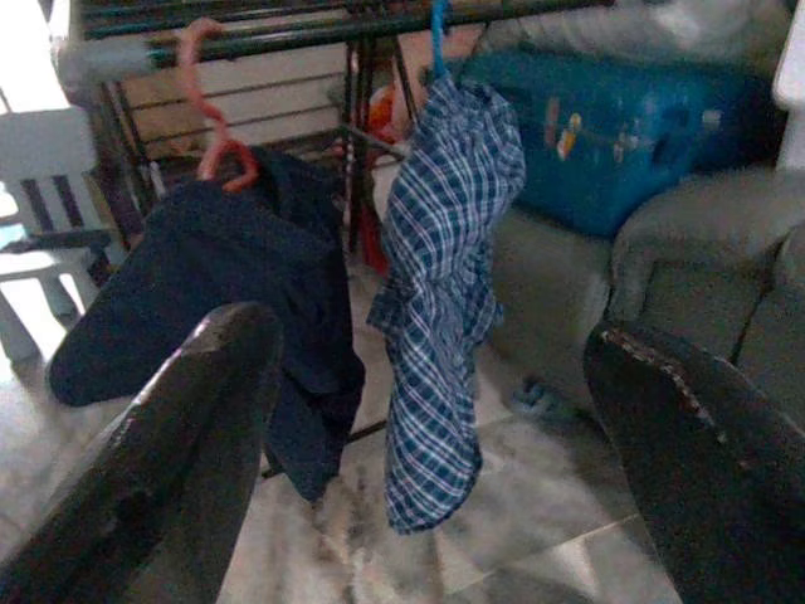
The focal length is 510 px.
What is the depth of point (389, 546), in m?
0.811
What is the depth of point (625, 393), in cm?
8.6
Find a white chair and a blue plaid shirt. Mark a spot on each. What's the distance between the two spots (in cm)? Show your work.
White chair: at (49, 200), depth ≈ 131.5 cm
Blue plaid shirt: at (440, 290), depth ≈ 44.2 cm
Gap in the image plane ≈ 99.1 cm
Depth gap = 131.5 − 44.2 = 87.3 cm
Total distance = √(gap in the image plane² + depth gap²) = √(99.1² + 87.3²) = 132.1 cm
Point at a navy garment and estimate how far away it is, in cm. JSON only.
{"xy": [238, 277], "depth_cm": 36.6}
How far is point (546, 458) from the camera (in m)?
0.930
